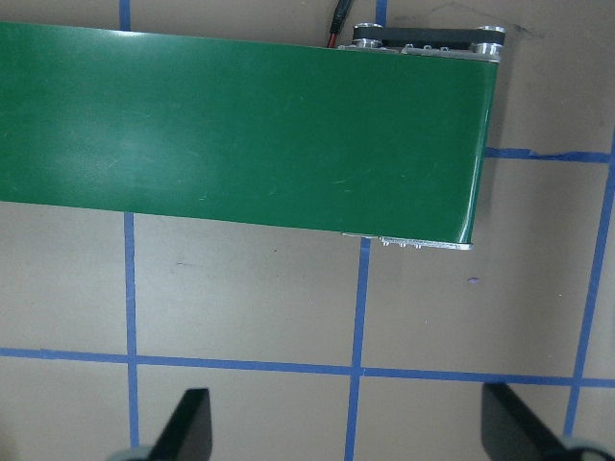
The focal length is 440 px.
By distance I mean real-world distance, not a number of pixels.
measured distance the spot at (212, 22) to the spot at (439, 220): 282 millimeters.
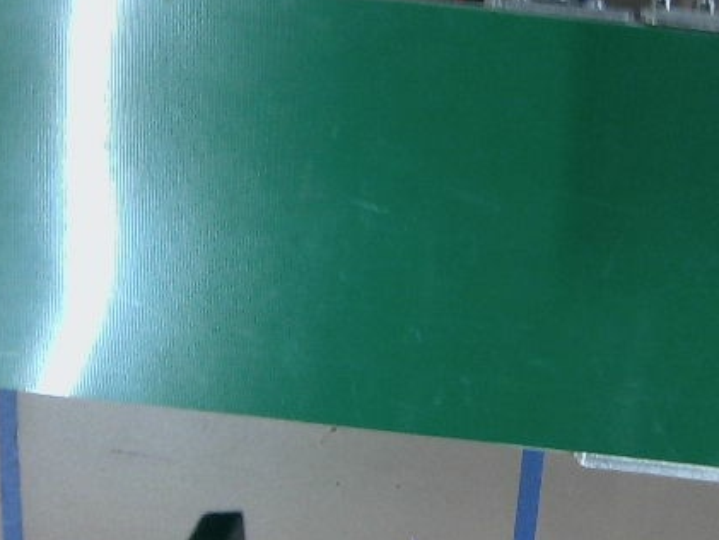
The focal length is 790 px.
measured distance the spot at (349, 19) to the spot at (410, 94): 33 millimeters.
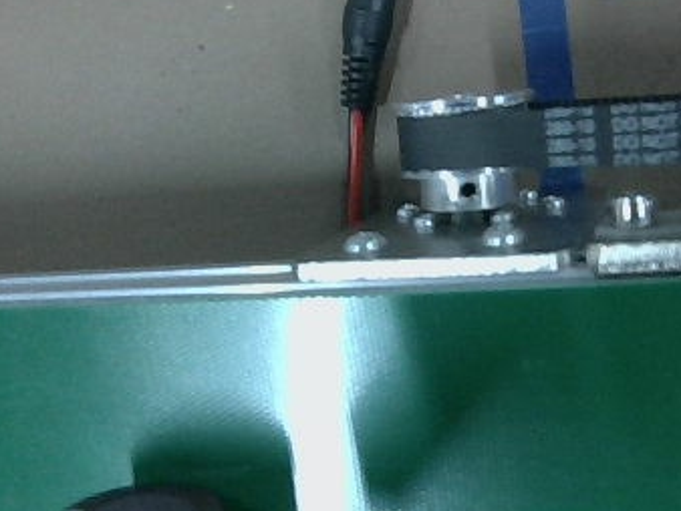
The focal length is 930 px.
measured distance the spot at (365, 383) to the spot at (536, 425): 30 millimeters.
